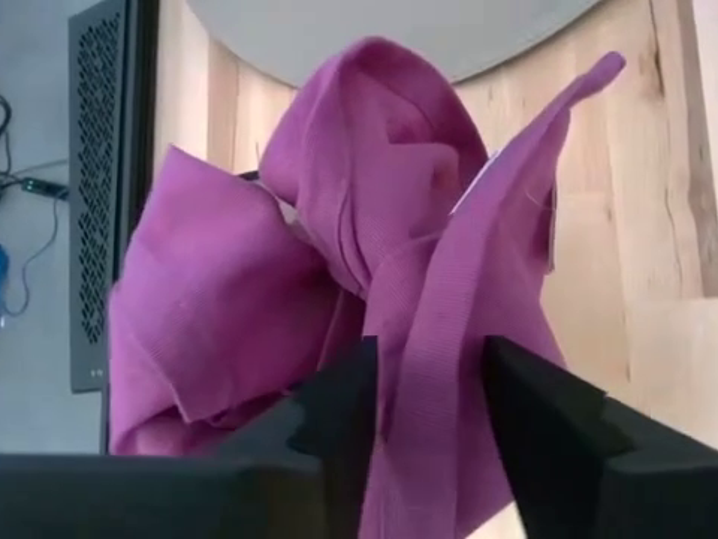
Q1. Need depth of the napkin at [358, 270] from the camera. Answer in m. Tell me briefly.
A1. Roughly 0.112 m.

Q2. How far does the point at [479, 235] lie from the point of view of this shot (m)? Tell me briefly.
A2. Maybe 0.098 m.

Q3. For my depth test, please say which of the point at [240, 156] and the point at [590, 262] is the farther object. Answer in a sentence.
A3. I think the point at [240, 156].

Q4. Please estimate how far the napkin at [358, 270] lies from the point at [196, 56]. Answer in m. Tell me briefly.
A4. approx 0.324 m

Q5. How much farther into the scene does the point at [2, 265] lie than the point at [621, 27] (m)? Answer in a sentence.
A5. Depth difference is 1.606 m.

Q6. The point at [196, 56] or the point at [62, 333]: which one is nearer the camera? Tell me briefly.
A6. Looks like the point at [196, 56].

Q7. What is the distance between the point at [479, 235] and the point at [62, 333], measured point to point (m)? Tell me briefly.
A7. Just about 1.875 m.

